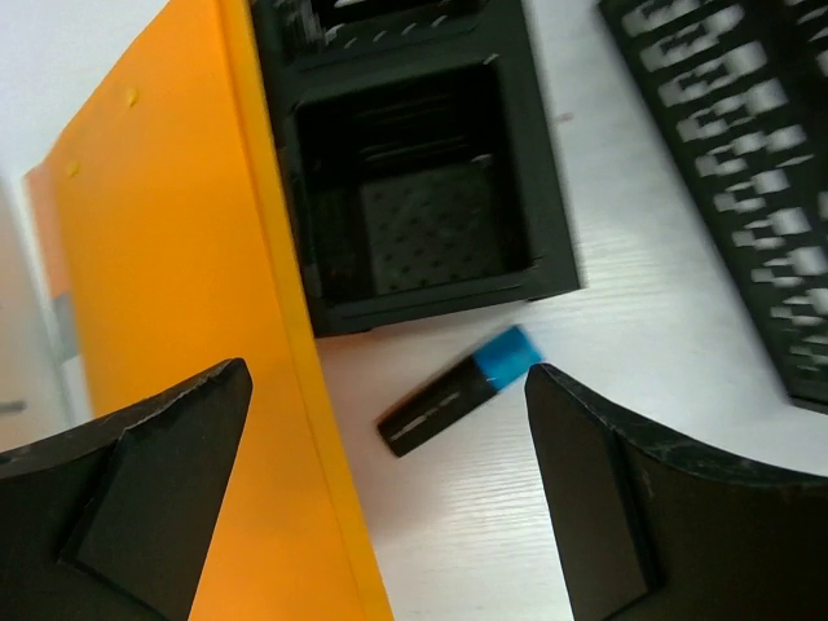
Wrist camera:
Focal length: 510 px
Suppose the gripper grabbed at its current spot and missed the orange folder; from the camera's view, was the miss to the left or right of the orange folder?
right
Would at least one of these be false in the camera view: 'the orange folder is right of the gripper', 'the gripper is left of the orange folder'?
yes
